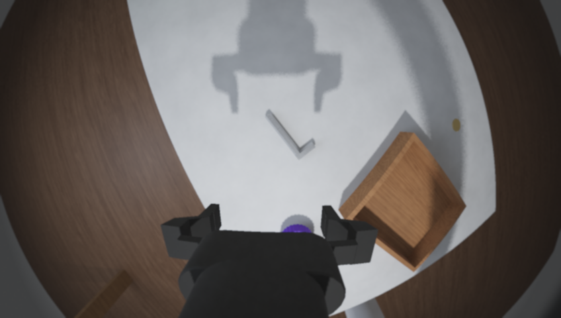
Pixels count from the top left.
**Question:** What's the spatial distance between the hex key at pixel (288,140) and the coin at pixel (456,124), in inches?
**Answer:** 10.8 inches

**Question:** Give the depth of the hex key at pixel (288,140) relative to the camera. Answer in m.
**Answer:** 0.249 metres

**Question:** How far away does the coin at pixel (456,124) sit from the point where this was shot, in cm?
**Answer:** 24.9 centimetres

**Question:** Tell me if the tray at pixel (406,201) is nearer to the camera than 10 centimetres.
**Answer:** no

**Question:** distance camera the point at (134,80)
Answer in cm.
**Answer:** 85.2 centimetres

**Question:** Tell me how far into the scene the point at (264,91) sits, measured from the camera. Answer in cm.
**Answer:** 24.8 centimetres

